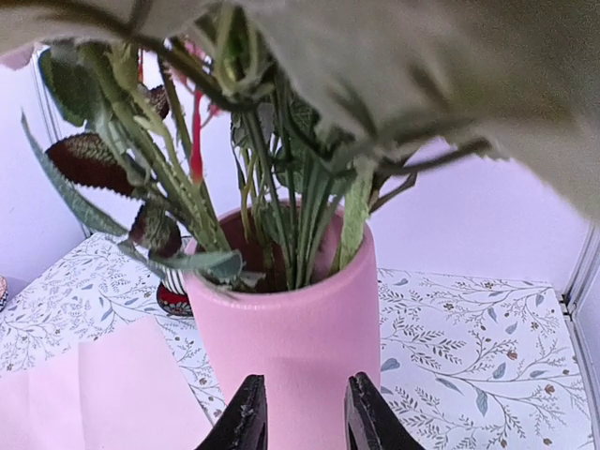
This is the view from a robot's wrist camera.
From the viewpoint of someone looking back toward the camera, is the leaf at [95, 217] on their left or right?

right

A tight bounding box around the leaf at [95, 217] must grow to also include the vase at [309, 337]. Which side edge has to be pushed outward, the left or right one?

right

